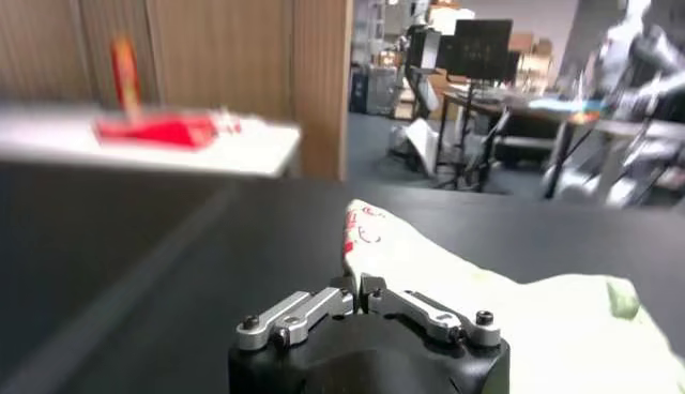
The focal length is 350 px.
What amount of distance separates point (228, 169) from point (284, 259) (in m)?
0.33

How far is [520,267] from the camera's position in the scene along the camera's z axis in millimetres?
400

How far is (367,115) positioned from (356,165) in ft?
10.09

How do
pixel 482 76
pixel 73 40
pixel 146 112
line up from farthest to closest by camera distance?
pixel 482 76 → pixel 73 40 → pixel 146 112

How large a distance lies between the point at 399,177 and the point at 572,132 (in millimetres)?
1376

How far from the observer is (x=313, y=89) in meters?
1.16

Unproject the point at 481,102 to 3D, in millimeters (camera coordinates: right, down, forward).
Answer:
(915, -635, 2323)

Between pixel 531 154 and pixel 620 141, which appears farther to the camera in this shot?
pixel 531 154

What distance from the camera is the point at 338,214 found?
1.605 ft

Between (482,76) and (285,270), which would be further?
(482,76)

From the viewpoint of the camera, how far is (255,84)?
1337mm

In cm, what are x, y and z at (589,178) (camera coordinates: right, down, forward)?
(178.9, -14.4, 253.3)

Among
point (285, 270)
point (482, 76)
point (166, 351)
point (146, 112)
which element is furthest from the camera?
point (482, 76)

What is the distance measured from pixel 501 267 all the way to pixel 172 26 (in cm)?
129.3

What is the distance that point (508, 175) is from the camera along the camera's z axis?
3454 millimetres

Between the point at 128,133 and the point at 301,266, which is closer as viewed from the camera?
the point at 301,266

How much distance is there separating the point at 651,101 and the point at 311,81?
2.29 m

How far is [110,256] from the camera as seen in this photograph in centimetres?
35.9

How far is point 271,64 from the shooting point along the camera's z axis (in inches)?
52.11

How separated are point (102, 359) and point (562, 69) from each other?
8466 mm

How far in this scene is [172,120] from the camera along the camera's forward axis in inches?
33.90

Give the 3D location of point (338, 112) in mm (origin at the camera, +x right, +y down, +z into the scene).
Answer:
(-13, -241, 997)

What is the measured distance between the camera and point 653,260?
0.43 metres
